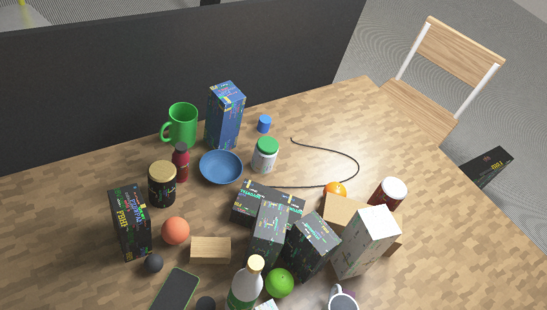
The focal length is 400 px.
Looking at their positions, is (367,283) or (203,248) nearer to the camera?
(203,248)

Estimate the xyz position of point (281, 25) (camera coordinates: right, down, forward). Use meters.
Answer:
(0.027, -0.426, 1.309)

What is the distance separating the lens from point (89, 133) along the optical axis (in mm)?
1208

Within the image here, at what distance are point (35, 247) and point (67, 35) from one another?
0.492m

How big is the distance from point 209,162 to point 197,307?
408 millimetres

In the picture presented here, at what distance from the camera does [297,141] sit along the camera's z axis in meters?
1.246

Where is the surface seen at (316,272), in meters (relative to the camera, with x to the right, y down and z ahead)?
(0.103, 0.284, 0.958)

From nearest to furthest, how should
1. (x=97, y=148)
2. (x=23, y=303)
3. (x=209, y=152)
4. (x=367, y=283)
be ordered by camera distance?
(x=23, y=303) < (x=367, y=283) < (x=209, y=152) < (x=97, y=148)

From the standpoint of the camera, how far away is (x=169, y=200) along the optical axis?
0.980 meters

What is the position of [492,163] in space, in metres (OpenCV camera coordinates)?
(1.142, 0.042, 2.074)

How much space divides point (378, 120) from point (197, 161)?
0.658 m

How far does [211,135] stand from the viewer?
111.9 centimetres

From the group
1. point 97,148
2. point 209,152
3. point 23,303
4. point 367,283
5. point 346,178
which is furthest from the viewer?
point 97,148

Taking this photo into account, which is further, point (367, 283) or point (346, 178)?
point (346, 178)

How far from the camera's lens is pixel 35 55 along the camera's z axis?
93.9 cm

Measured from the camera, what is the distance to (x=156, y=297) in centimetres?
85.4

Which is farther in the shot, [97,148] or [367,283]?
[97,148]

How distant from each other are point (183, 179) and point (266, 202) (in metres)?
0.283

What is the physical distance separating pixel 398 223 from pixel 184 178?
1.870 feet

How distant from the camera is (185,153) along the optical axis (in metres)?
0.985

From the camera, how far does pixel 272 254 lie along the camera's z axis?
86.3cm

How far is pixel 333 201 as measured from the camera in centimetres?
102.8

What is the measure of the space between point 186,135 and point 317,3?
0.634 m
